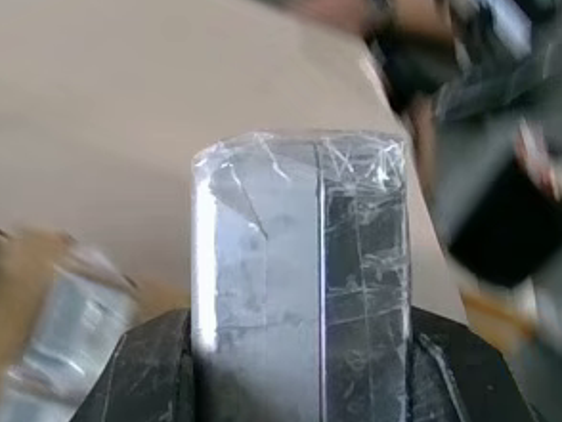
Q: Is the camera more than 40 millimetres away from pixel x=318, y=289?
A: Yes.
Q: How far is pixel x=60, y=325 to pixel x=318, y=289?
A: They're about 137 millimetres apart.
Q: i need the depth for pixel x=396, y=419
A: 78 millimetres or so.
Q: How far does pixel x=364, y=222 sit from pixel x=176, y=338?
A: Approximately 24 millimetres.
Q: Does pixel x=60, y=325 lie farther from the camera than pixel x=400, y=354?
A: Yes.
